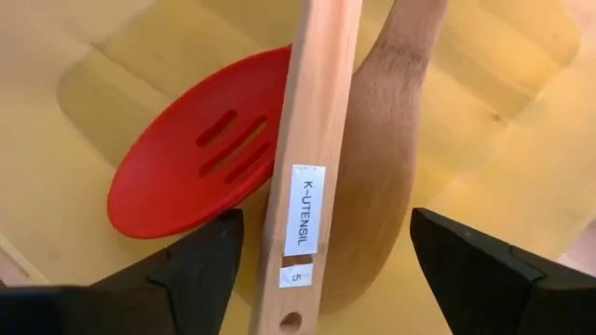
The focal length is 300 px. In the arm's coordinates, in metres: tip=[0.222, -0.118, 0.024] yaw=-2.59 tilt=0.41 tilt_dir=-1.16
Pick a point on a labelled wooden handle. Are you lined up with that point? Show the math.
Labelled wooden handle: pixel (312, 140)
Going straight down, the gripper lands at: (332, 218)
Offset right in the image ~ -0.008 m
Offset up in the image ~ 0.026 m
Image right, in the arm's axes = (cos(yaw), sin(yaw)) = (cos(-2.59), sin(-2.59)) = (-0.852, -0.524)
Image up, in the arm's axes = (-sin(yaw), cos(yaw)) = (0.524, -0.852)
Move = offset right * image right + offset up * image up = -0.008 * (-0.852, -0.524) + 0.026 * (0.524, -0.852) = (0.020, -0.018) m
New position = tip + move = (0.222, -0.118) + (0.020, -0.018) = (0.242, -0.136) m
Length of the move = sqrt(0.020**2 + (-0.018)**2) = 0.027 m
Lined up (within 0.02 m)? 0.027 >= 0.02, so no
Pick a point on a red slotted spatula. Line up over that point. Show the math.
Red slotted spatula: pixel (195, 158)
Going straight down, the gripper lands at: (332, 218)
Offset right in the image ~ -0.052 m
Offset up in the image ~ 0.022 m
Image right, in the arm's axes = (cos(yaw), sin(yaw)) = (cos(-2.59), sin(-2.59)) = (-0.852, -0.524)
Image up, in the arm's axes = (-sin(yaw), cos(yaw)) = (0.524, -0.852)
Move = offset right * image right + offset up * image up = -0.052 * (-0.852, -0.524) + 0.022 * (0.524, -0.852) = (0.056, 0.009) m
New position = tip + move = (0.222, -0.118) + (0.056, 0.009) = (0.278, -0.109) m
Length of the move = sqrt(0.056**2 + 0.009**2) = 0.057 m
Lined up to begin with (within 0.02 m)? 0.057 >= 0.02, so no
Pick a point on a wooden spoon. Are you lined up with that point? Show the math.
Wooden spoon: pixel (387, 140)
Going straight down, the gripper lands at: (332, 218)
Offset right in the image ~ 0.024 m
Offset up in the image ~ 0.030 m
Image right, in the arm's axes = (cos(yaw), sin(yaw)) = (cos(-2.59), sin(-2.59)) = (-0.852, -0.524)
Image up, in the arm's axes = (-sin(yaw), cos(yaw)) = (0.524, -0.852)
Move = offset right * image right + offset up * image up = 0.024 * (-0.852, -0.524) + 0.030 * (0.524, -0.852) = (-0.005, -0.038) m
New position = tip + move = (0.222, -0.118) + (-0.005, -0.038) = (0.217, -0.156) m
Length of the move = sqrt((-0.005)**2 + (-0.038)**2) = 0.038 m
Lined up (within 0.02 m)? 0.038 >= 0.02, so no
